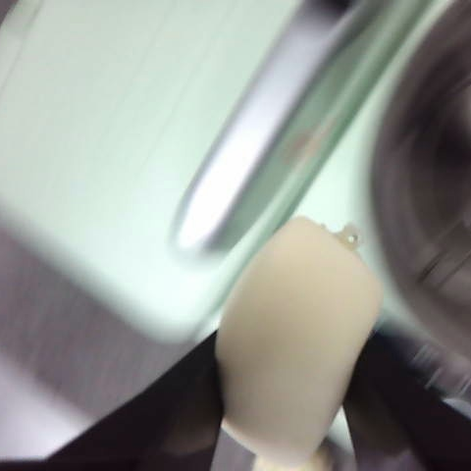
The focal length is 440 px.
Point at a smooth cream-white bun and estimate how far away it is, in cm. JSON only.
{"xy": [300, 313], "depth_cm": 10.3}
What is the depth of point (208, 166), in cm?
17.8
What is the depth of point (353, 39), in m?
0.166
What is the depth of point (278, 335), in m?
0.102
